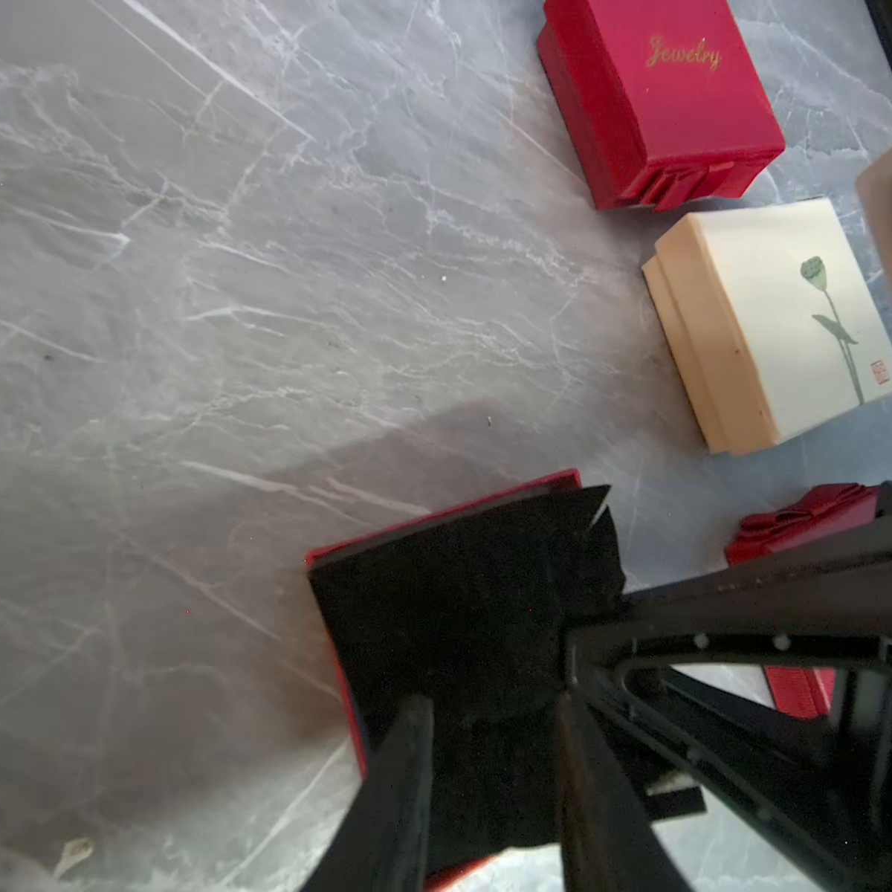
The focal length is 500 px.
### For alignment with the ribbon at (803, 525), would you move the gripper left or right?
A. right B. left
A

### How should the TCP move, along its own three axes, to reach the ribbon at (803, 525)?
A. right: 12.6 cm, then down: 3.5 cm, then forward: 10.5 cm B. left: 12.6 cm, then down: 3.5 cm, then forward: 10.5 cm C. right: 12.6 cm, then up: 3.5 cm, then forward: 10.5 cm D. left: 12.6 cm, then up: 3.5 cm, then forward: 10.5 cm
A

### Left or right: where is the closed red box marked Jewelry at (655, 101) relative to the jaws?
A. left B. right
B

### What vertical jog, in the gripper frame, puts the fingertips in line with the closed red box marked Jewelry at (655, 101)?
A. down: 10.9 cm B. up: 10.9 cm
B

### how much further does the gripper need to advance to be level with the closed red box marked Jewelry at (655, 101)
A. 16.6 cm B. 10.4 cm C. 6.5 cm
A

